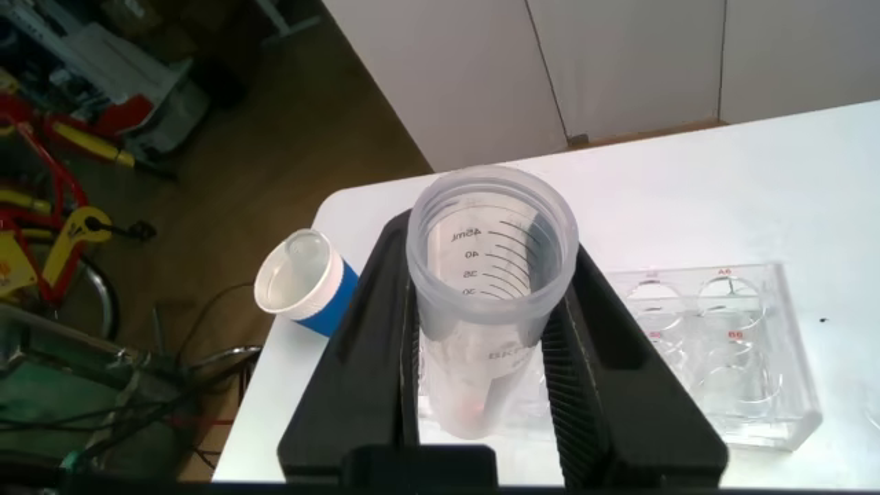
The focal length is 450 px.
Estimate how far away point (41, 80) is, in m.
2.761
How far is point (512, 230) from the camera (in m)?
0.107
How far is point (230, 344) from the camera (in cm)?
169.0
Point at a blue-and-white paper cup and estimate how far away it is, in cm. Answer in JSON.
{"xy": [307, 279], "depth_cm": 37.5}
